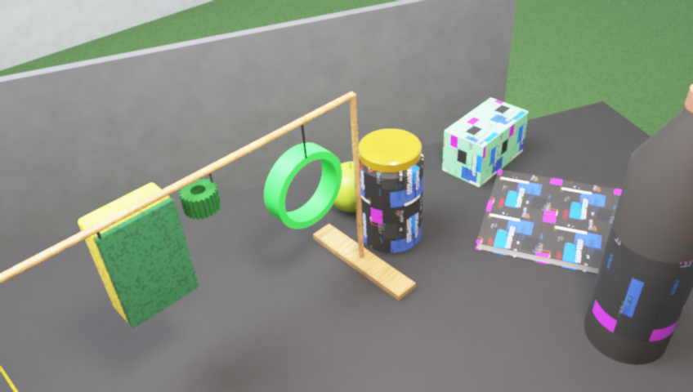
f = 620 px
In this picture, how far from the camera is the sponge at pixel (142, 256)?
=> The range from the camera to the sponge at pixel (142, 256) is 21.9 in.
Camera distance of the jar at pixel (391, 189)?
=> The jar at pixel (391, 189) lies at roughly 29.6 in from the camera.
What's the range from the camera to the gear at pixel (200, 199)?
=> Relative to the camera, the gear at pixel (200, 199) sits at a depth of 21.9 in.
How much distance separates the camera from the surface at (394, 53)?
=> The z-distance from the camera to the surface at (394, 53) is 50.0 in.
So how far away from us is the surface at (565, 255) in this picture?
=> The surface at (565, 255) has a depth from the camera of 31.1 in.
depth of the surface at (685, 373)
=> The surface at (685, 373) appears at a camera distance of 26.0 in.
